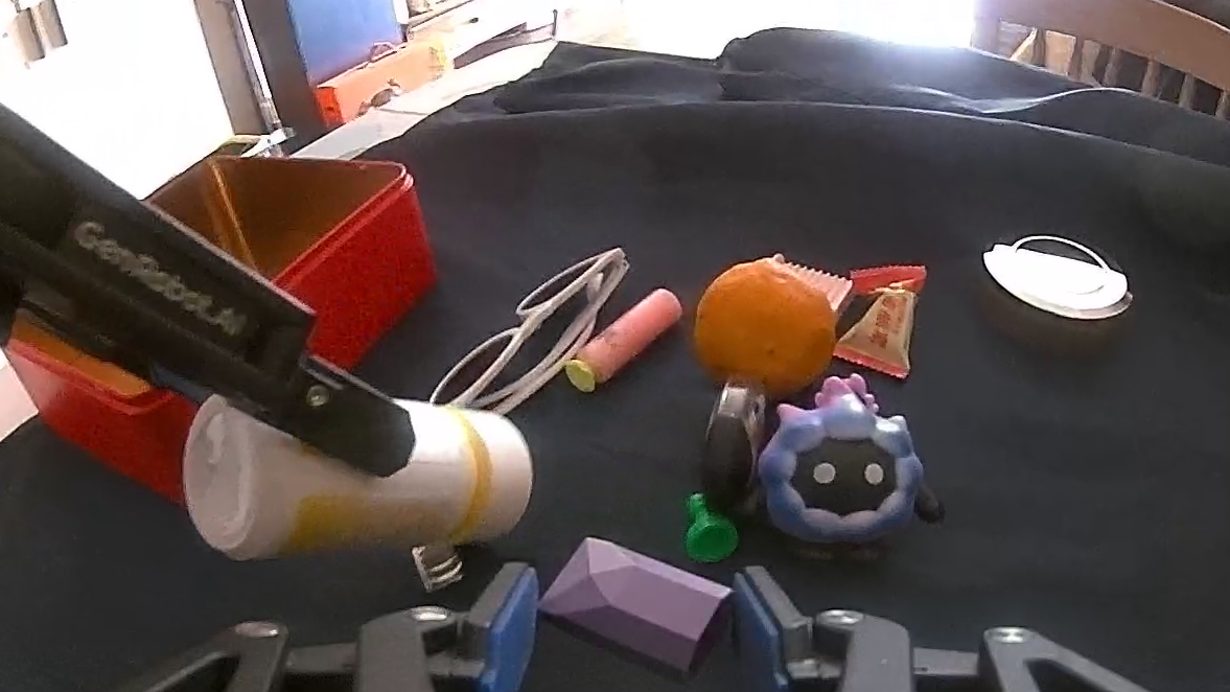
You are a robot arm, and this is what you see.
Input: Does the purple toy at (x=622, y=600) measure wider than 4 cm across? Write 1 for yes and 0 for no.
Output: 0
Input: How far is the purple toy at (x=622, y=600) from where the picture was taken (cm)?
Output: It's about 13.9 cm away.
